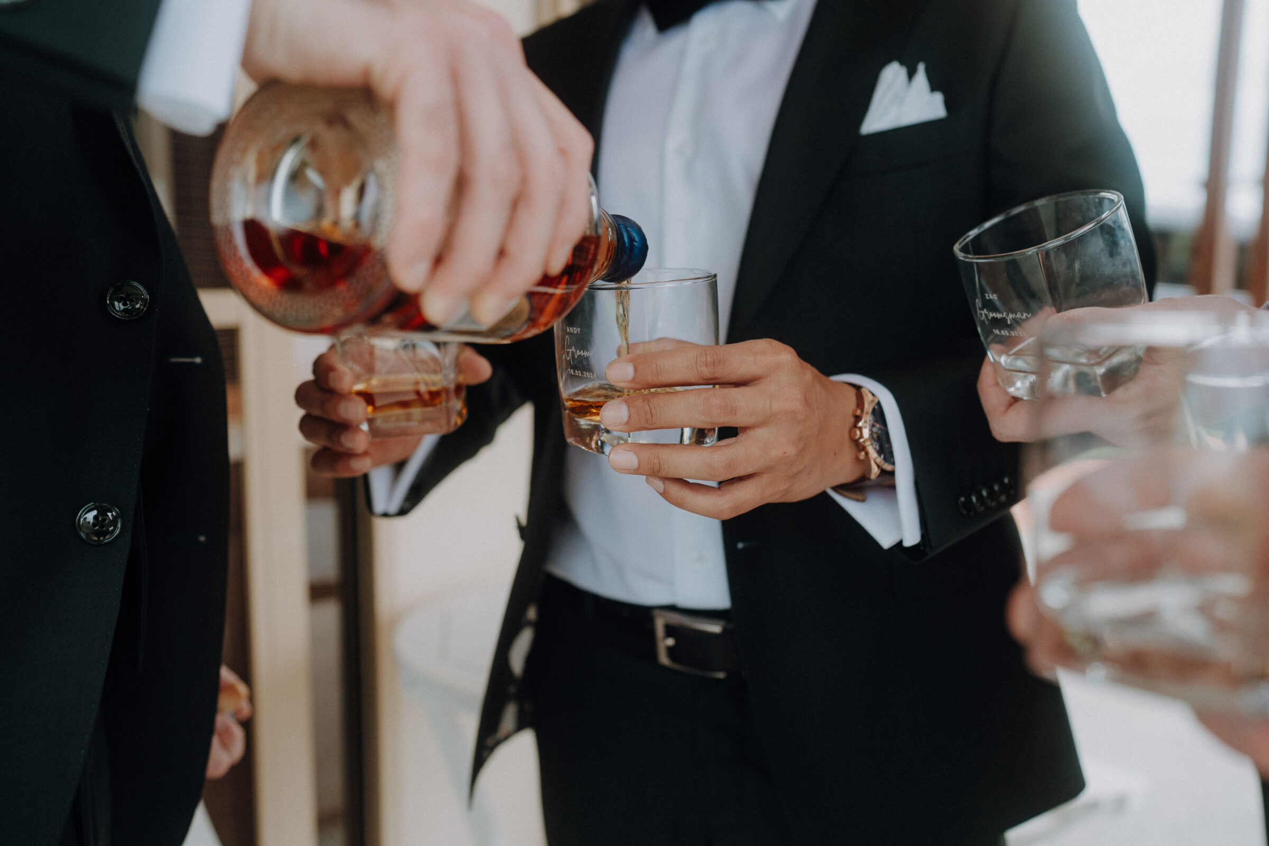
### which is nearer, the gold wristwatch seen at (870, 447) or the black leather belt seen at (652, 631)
The gold wristwatch is the nearer one.

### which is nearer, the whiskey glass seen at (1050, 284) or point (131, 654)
The whiskey glass seen at (1050, 284) is the nearer one.

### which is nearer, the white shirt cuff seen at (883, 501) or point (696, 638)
The white shirt cuff seen at (883, 501) is the nearer one.

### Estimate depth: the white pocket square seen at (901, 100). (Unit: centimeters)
About 60.4 cm.

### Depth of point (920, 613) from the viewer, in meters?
Maybe 0.607 m.

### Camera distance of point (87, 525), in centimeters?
The camera is 44.5 cm from point (87, 525).

